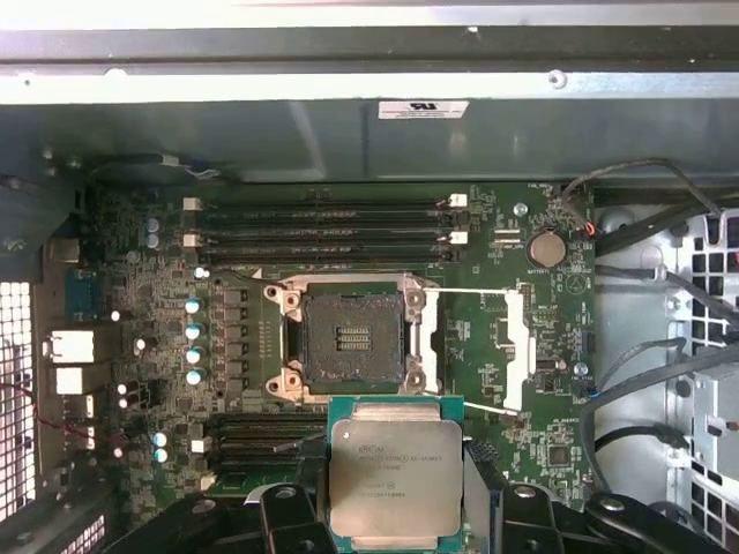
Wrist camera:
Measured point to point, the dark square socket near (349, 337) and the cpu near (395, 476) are 13.0 cm apart.
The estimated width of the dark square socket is 5.8 cm.
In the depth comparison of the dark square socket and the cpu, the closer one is the cpu.
